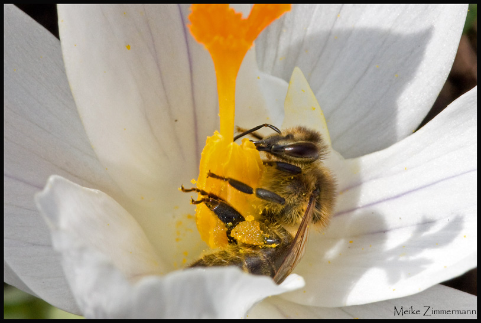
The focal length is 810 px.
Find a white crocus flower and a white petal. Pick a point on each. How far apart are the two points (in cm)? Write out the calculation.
White crocus flower: pixel (171, 133), depth: about 5.3 cm
White petal: pixel (39, 154), depth: about 4.9 cm
Gap in the image plane: about 0.8 cm
Depth gap = 5.3 - 4.9 = 0.4 cm
Total distance = sqrt(gap in the image plane^2 + depth gap^2) = sqrt(0.8^2 + 0.4^2) = 0.9 cm
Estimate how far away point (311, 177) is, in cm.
4.7
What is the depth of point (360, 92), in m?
0.055
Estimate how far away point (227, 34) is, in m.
0.046
